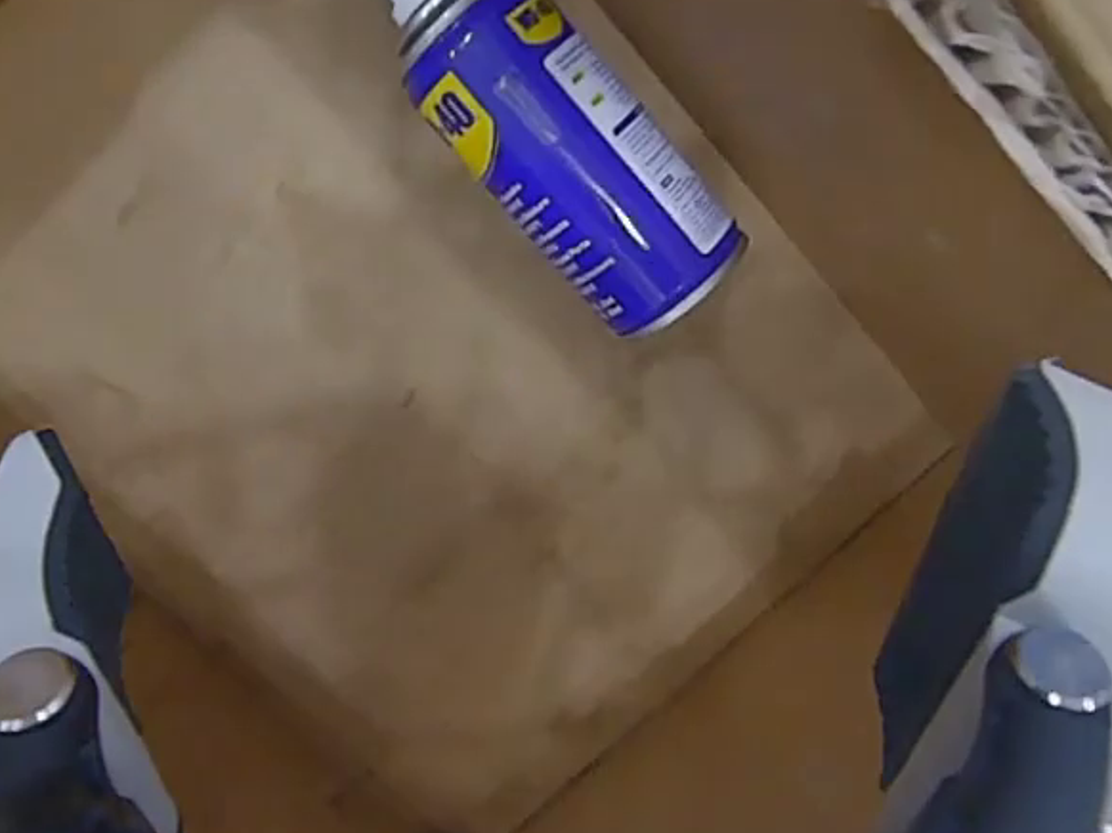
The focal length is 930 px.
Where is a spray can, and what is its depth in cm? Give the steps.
Pixel: (556, 161)
Edge pixels: (481, 183), (614, 68)
Span in the image = sqrt((614 - 481)^2 + (183 - 68)^2) = 176 px
Real span ≈ 4.5 cm
Distance = focal length * real span / span in the image = 930 * 4.5 / 176 = 23.8 cm
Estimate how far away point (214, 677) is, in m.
0.277
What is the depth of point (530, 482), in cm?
28.7
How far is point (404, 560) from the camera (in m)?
0.287
